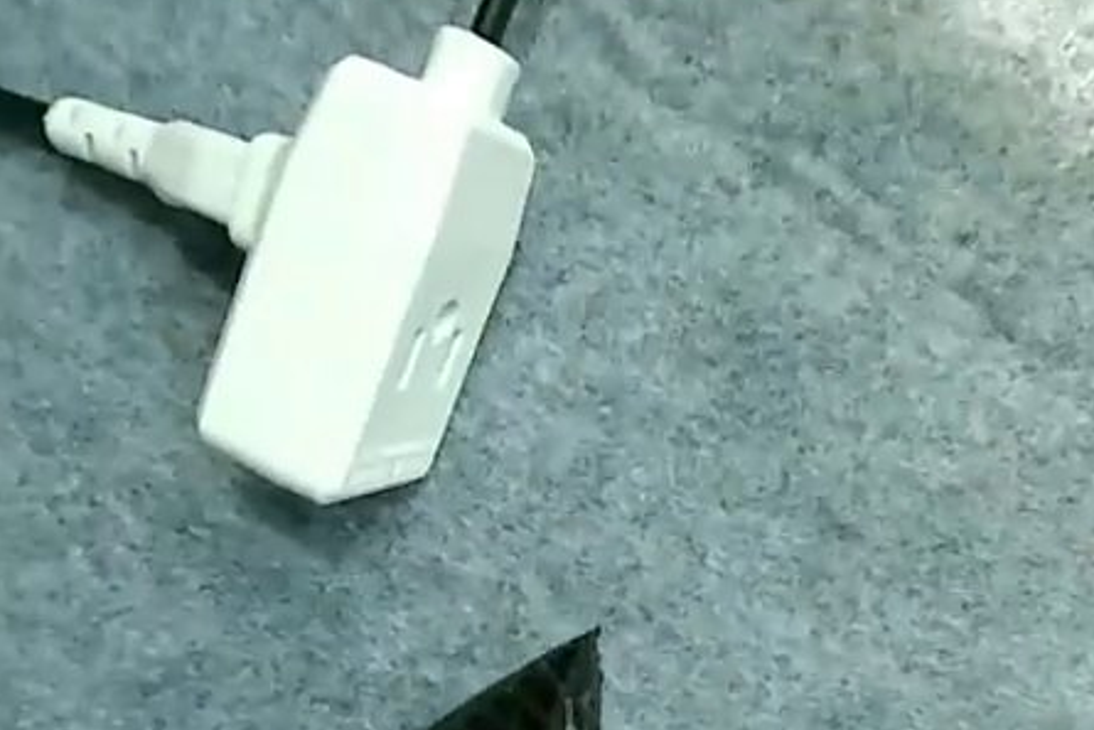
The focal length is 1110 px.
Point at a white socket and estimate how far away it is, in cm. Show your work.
Pixel: (369, 244)
Edges: (294, 491), (463, 32)
Apparent span = √((463 - 294)² + (491 - 32)²) = 489 px
Real span ≈ 5.6 cm
Depth = focal length × real span / apparent span = 1110 × 5.6 / 489 = 12.7 cm
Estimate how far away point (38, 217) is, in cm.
15.1
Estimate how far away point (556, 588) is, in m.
0.16
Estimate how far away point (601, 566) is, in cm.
15.9
